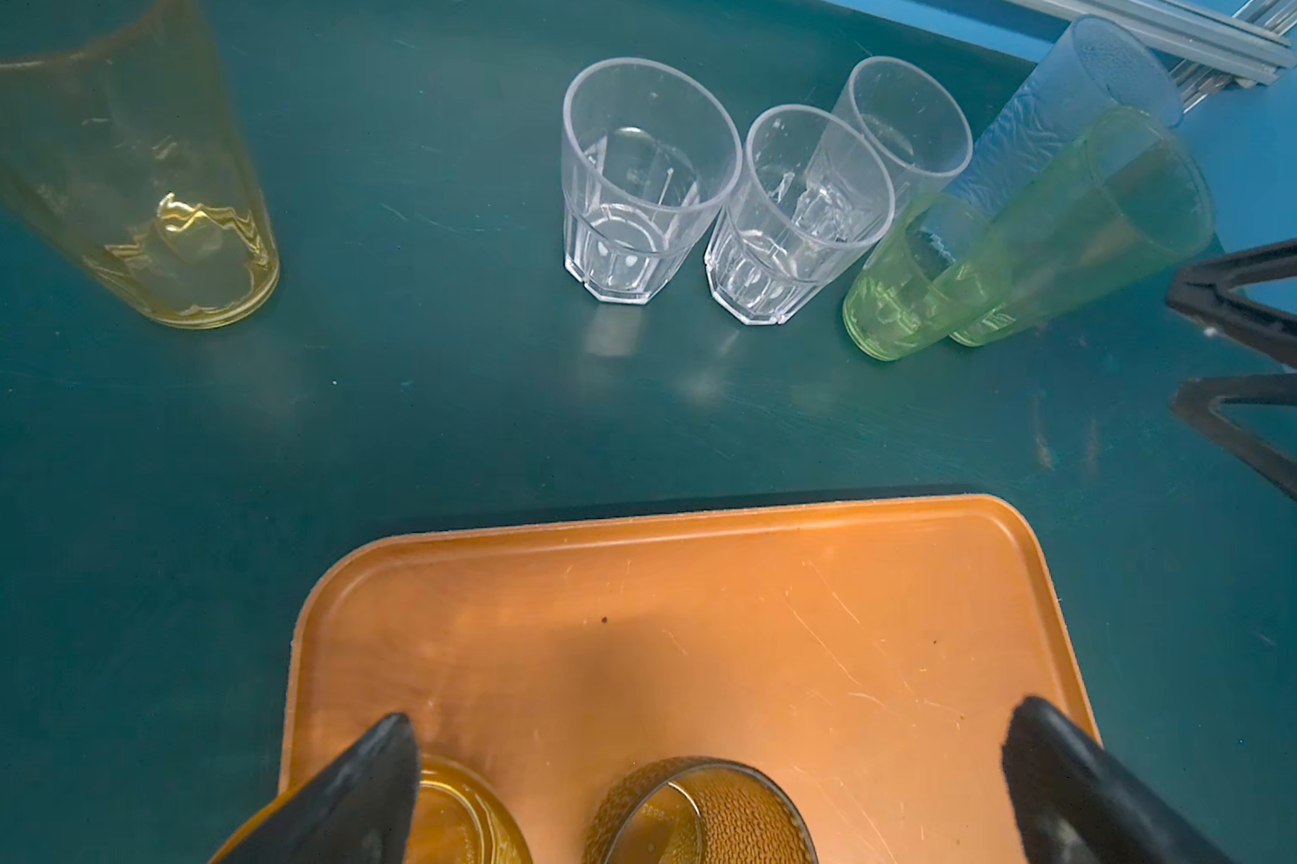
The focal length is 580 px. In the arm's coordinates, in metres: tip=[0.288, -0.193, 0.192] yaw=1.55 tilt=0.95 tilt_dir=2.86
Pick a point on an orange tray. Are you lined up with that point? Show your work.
Orange tray: pixel (828, 644)
Where the gripper would land, going straight down: (561, 710)
Error right in the image ≈ 0.127 m
Error up in the image ≈ 0.026 m
Image right, in the arm's axes = (cos(yaw), sin(yaw)) = (cos(1.55), sin(1.55)) = (0.021, 1.000)
Image up, in the arm's axes = (-sin(yaw), cos(yaw)) = (-1.000, 0.021)
Move = error right × image right + error up × image up = 0.127 × (0.021, 1.000) + 0.026 × (-1.000, 0.021) = (-0.023, 0.128) m
New position = tip + move = (0.288, -0.193) + (-0.023, 0.128) = (0.265, -0.065) m
Length of the move = √((-0.023)² + 0.128²) = 0.130 m
Lined up (within 0.02 m)? 0.130 ≥ 0.02, so no
